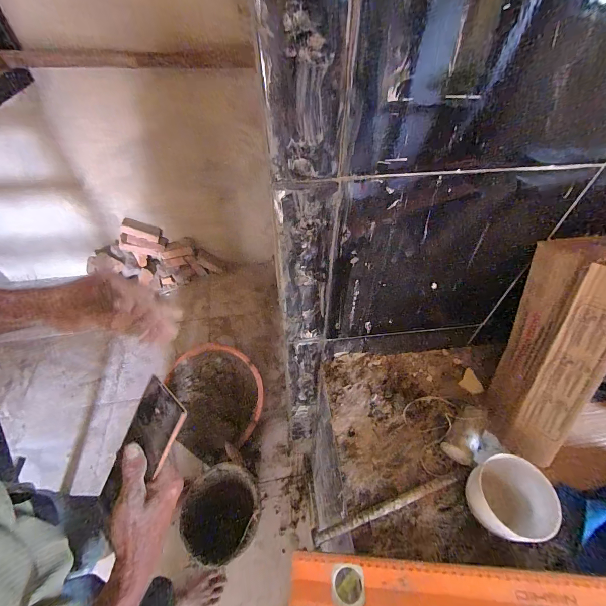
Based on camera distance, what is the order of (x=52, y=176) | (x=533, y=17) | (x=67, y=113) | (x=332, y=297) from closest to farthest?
1. (x=533, y=17)
2. (x=332, y=297)
3. (x=67, y=113)
4. (x=52, y=176)

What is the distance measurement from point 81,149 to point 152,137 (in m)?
0.307

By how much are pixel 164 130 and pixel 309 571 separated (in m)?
1.484

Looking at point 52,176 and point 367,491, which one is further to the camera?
point 52,176

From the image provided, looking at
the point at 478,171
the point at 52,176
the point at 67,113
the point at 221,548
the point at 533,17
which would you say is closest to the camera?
the point at 533,17

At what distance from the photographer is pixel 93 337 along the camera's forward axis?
1543 mm

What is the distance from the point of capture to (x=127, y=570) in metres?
0.302

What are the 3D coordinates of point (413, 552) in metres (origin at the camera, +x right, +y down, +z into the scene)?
(0.153, 0.344, 0.409)

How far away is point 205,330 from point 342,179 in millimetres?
1392

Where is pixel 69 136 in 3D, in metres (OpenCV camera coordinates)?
(-0.954, -0.680, 1.215)

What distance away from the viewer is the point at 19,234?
141.5cm

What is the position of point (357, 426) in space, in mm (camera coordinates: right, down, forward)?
(94, 213, 513)

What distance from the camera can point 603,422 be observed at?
20.35 inches

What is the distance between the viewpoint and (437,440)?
0.501 meters

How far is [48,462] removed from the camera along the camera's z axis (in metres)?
1.184

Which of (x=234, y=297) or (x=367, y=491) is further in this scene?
(x=234, y=297)

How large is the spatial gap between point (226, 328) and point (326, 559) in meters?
1.247

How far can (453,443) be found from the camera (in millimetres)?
462

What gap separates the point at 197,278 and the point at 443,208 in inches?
61.53

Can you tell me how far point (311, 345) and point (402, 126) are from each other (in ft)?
1.215

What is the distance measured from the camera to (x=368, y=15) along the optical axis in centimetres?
21.6

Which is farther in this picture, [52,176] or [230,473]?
[52,176]

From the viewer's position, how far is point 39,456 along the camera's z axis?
1.203 meters
